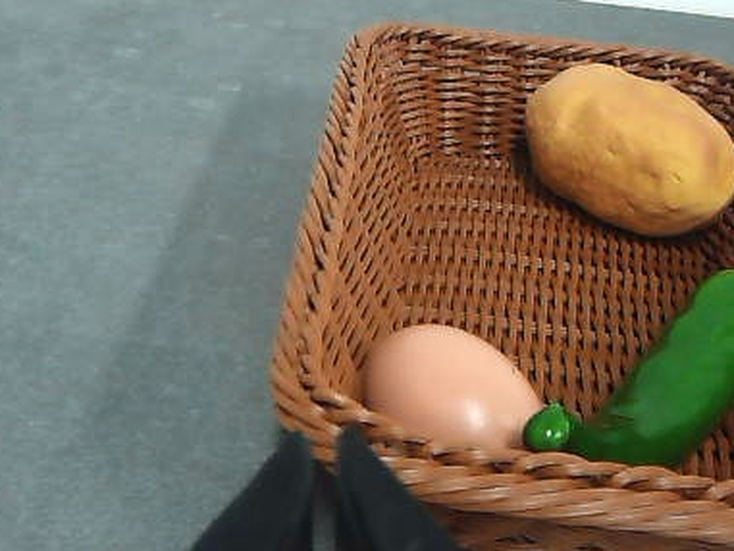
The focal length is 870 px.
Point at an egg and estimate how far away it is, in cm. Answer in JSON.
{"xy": [449, 384], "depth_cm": 24.1}
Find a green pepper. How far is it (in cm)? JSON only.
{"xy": [690, 368], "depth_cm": 26.9}
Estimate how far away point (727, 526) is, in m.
0.193
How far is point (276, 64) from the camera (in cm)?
54.2
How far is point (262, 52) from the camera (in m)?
0.556
